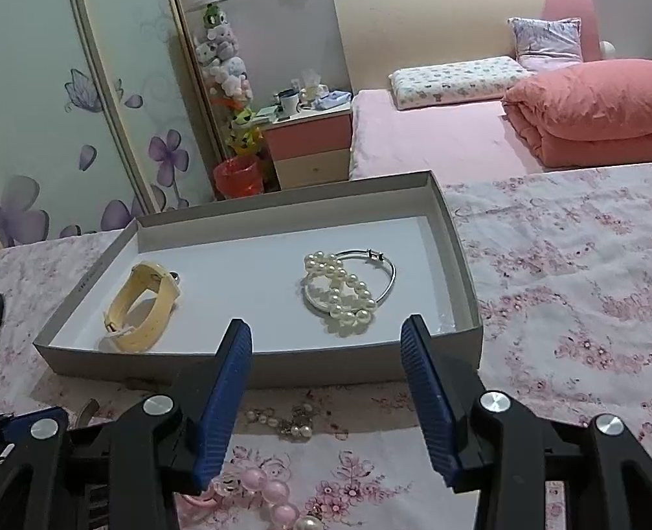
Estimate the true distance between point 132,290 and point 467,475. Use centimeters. 30.9
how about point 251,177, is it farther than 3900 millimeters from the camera no
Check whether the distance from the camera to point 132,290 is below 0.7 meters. yes
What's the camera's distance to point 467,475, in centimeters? 6.4
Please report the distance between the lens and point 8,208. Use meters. 0.893
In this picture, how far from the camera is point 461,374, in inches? 3.5
